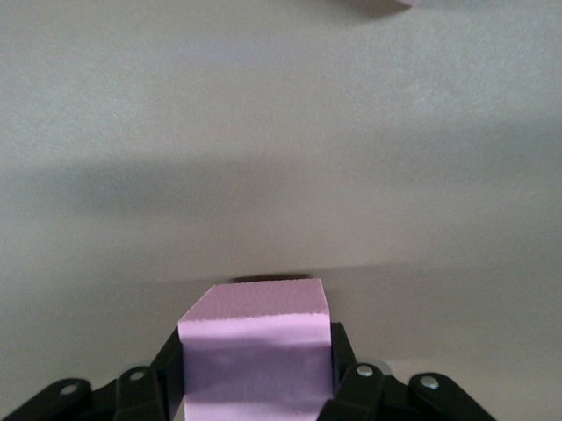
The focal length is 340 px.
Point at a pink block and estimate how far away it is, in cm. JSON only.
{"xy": [256, 339], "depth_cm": 13.2}
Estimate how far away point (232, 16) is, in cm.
16.8
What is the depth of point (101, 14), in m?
0.171
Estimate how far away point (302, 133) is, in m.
0.181
